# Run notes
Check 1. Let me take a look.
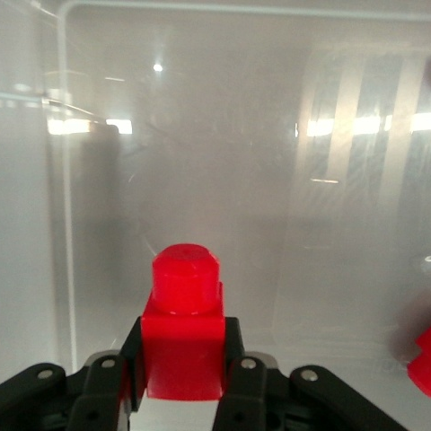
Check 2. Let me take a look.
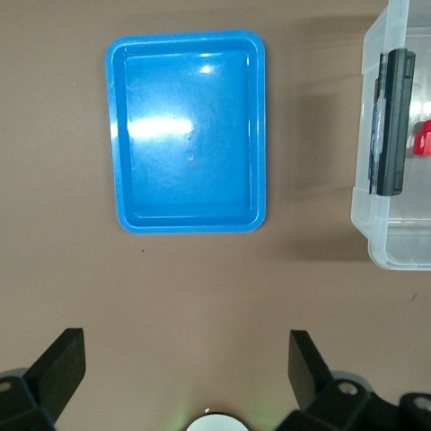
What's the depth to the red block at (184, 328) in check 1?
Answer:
13.3 centimeters
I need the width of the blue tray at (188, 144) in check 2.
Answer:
26.5 centimeters
